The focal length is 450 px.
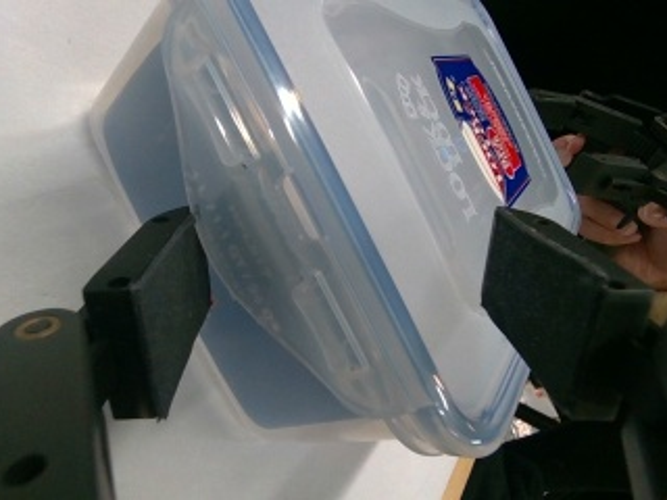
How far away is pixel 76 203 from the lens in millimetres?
114

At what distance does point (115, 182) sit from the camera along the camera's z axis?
0.12 meters

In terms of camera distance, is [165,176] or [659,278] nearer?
[165,176]

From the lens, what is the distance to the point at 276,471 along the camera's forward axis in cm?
13.0

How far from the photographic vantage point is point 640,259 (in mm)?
334

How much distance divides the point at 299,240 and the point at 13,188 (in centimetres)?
7.3

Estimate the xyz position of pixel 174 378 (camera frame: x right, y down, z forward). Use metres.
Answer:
(-0.028, 0.023, 0.078)

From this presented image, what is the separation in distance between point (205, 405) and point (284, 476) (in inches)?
1.31

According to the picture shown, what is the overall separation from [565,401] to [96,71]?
14.7 centimetres

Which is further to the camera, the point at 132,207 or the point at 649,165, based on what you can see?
the point at 649,165

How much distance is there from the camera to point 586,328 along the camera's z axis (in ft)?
0.24

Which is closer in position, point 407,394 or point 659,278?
point 407,394

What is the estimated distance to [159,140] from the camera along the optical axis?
0.11m

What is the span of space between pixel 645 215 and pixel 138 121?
0.952 ft

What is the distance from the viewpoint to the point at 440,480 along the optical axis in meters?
0.19

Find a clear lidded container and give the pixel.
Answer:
(365, 188)

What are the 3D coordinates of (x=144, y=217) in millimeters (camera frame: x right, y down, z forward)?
(-52, -9, 121)

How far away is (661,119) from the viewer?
0.31 meters
